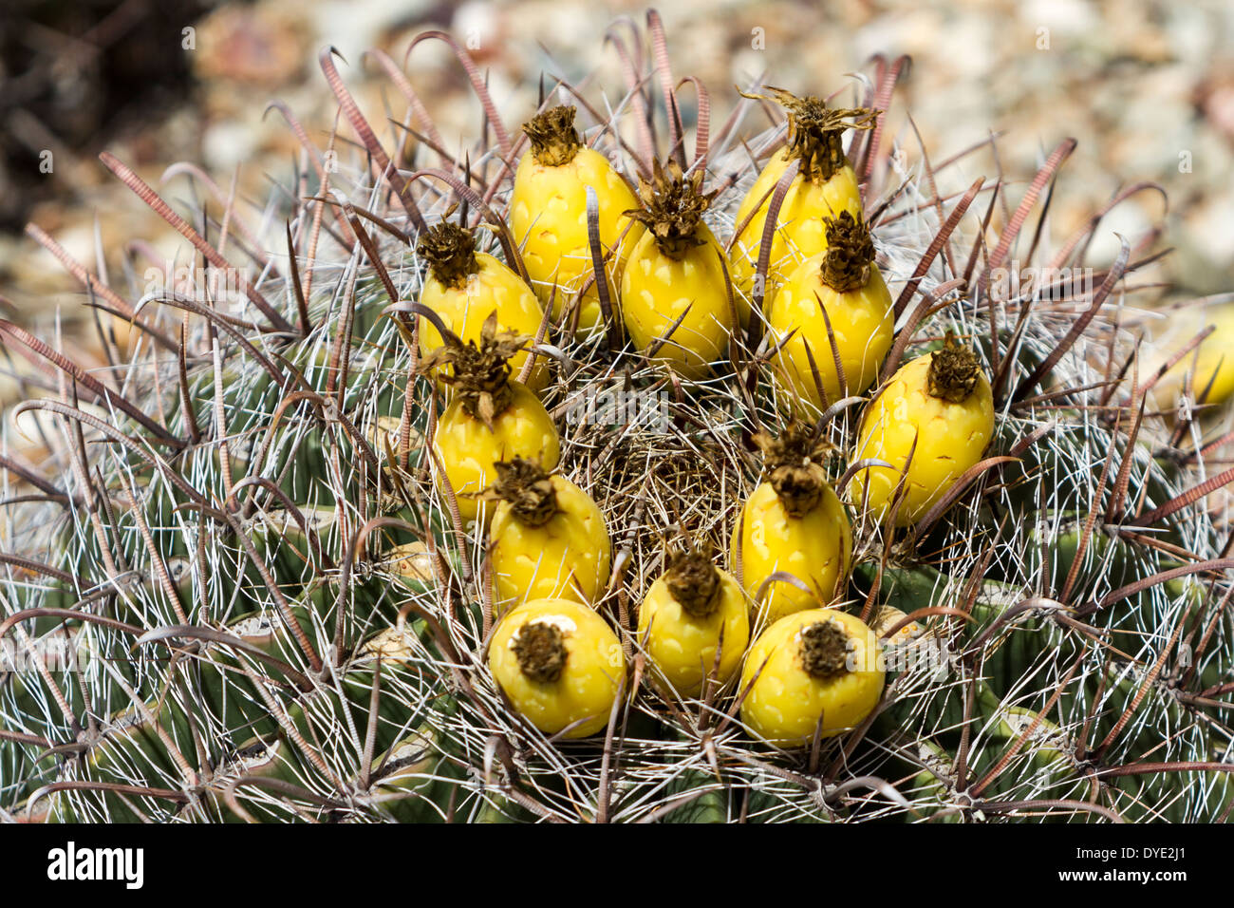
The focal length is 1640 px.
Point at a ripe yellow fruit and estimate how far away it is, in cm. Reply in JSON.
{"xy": [567, 213], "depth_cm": 34.1}
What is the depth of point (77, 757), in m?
0.348
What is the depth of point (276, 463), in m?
0.353
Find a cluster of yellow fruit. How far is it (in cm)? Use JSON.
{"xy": [690, 337], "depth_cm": 33.6}
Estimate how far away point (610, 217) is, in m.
0.343
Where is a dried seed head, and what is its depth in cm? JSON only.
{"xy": [818, 131], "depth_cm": 33.4}
